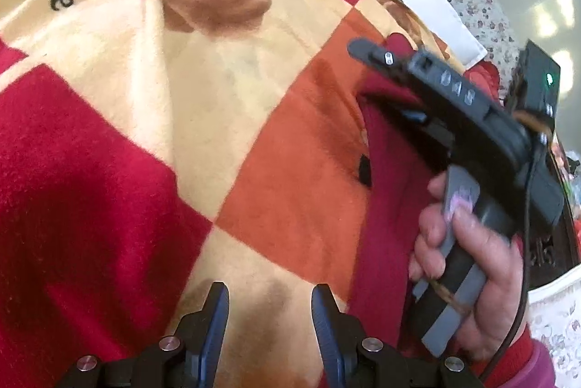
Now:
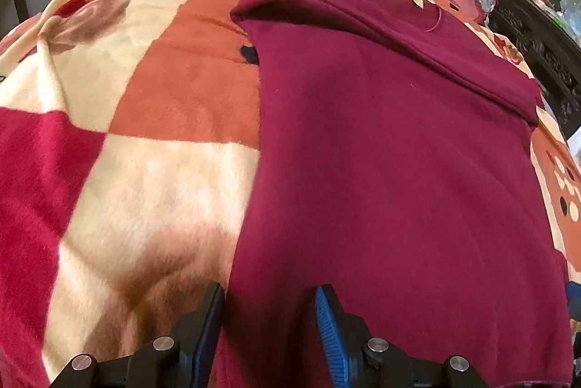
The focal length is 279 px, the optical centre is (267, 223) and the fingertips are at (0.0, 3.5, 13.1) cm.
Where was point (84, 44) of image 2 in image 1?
[205, 34]
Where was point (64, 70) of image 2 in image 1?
[174, 65]
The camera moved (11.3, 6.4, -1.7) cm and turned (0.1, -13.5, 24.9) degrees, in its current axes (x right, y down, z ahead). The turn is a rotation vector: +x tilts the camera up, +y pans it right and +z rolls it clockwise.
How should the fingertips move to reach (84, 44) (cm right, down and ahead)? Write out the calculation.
Same point in image 1: (205, 34)
Lens distortion: too large to triangulate
Estimated depth: about 17.1 cm
Right of the camera: about -16.4 cm
Down from the camera: about -16.1 cm
Offset = (right, down, depth) - fingertips = (-16.4, -16.1, 17.1) - (0.0, 3.5, 13.1) = (-16.4, -19.6, 4.0) cm
Is that point where the fingertips would close? no
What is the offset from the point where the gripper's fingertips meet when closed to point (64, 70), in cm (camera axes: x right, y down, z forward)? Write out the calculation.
Same point in image 1: (174, 65)
Lens distortion: too large to triangulate
Estimated depth: about 15.5 cm
Right of the camera: about -16.4 cm
Down from the camera: about -12.4 cm
Offset = (right, down, depth) - fingertips = (-16.4, -12.4, 15.5) - (0.0, 3.5, 13.1) = (-16.4, -15.9, 2.4) cm
Is that point where the fingertips would close? no
